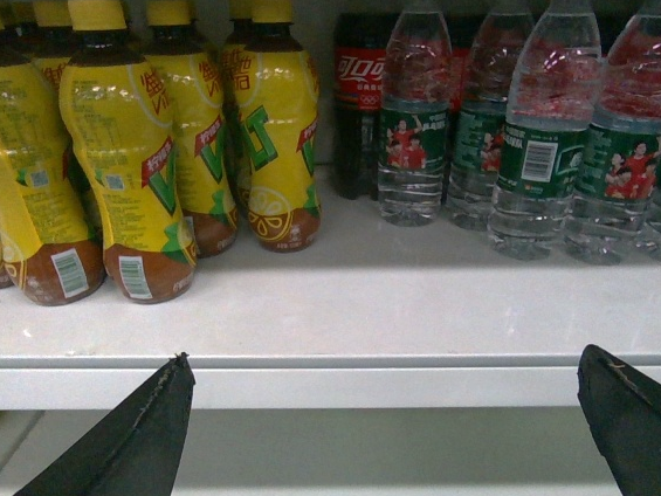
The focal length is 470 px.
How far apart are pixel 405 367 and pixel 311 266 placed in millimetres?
136

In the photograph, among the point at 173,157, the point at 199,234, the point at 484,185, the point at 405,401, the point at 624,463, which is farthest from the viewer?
the point at 484,185

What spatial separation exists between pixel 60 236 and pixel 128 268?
53 millimetres

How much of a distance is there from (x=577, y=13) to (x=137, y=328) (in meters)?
0.39

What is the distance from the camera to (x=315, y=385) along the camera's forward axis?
0.987 feet

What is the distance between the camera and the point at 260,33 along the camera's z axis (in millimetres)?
365

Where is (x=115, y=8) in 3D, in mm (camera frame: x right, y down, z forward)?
(-125, -139, 280)

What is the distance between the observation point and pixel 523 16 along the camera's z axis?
0.38 meters

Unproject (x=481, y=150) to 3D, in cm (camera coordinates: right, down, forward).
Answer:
(13.7, -8.8, 42.7)

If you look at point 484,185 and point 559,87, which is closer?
point 559,87

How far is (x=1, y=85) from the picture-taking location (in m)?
0.29

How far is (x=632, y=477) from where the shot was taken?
0.271ft

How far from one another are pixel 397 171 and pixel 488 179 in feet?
0.28

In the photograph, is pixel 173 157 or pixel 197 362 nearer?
pixel 197 362

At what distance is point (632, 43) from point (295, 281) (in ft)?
0.99

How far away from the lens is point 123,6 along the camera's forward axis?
0.935 feet

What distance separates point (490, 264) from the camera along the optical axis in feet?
1.33

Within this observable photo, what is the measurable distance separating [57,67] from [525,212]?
36.8 centimetres

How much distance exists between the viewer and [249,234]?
0.46m

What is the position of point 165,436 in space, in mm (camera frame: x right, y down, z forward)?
(-30, 34, 84)

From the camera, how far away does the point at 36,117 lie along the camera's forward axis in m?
0.30

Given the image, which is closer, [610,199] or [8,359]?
[8,359]

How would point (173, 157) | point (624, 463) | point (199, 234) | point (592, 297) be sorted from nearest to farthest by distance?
point (624, 463)
point (173, 157)
point (592, 297)
point (199, 234)
